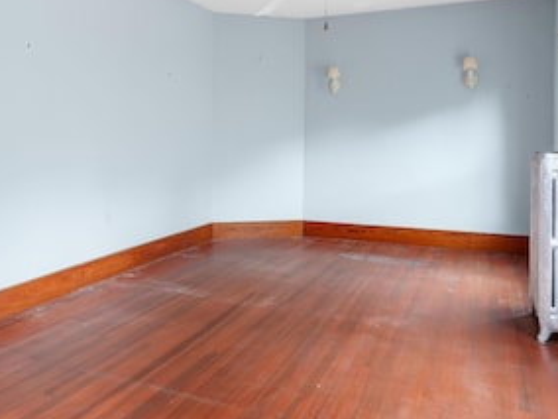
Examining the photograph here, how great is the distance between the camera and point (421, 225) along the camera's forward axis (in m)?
7.22

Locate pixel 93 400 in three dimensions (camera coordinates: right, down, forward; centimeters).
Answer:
(-86, 87, 281)

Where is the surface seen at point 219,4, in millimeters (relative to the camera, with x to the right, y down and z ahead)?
(-639, -2208, 6411)

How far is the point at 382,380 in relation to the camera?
3328 mm

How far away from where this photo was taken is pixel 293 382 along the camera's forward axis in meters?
3.20

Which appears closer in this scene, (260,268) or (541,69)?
(260,268)

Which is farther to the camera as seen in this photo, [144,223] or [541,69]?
[541,69]

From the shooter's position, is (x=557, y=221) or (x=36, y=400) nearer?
(x=36, y=400)

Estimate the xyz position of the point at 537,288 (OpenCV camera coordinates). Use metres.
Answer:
(1.49, 0.44, 4.17)

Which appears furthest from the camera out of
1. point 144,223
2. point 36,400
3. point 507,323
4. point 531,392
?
point 144,223

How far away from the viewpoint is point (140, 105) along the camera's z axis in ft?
17.6

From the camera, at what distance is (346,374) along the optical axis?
3362 millimetres

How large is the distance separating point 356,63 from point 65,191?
13.3 ft

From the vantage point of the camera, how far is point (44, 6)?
155 inches

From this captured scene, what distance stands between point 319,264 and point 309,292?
40.2 inches

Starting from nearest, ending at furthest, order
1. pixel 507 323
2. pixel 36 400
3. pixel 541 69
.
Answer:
pixel 36 400 < pixel 507 323 < pixel 541 69

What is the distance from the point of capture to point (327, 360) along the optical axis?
354cm

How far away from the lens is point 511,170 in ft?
22.6

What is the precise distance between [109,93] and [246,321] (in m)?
2.18

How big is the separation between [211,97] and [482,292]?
334 centimetres

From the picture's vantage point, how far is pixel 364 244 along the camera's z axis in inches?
280

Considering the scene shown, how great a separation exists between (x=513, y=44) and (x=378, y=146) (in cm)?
169

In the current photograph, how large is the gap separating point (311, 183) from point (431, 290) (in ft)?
8.37
